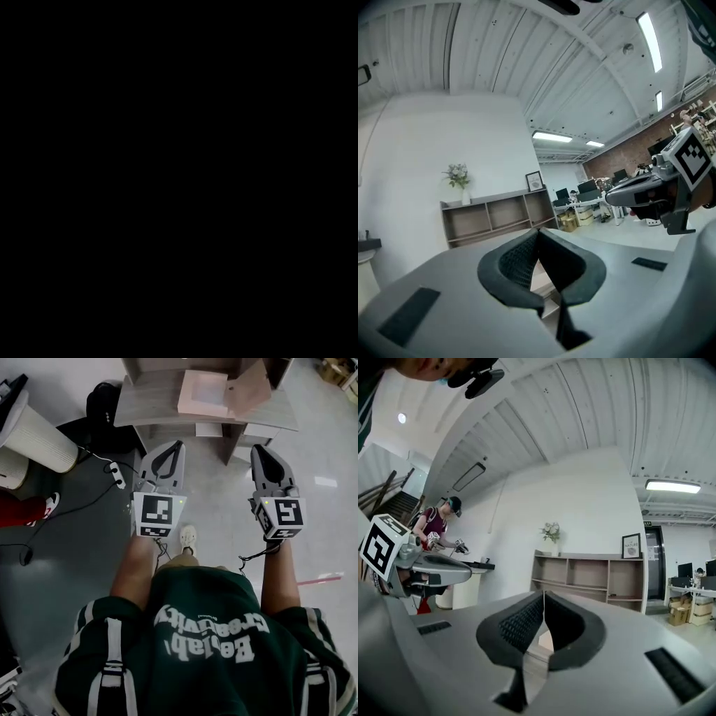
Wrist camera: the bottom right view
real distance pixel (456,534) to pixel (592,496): 3.36 metres
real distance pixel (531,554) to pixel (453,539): 2.86 metres
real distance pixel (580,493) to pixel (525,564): 1.06 metres
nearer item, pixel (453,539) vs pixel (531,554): pixel (531,554)
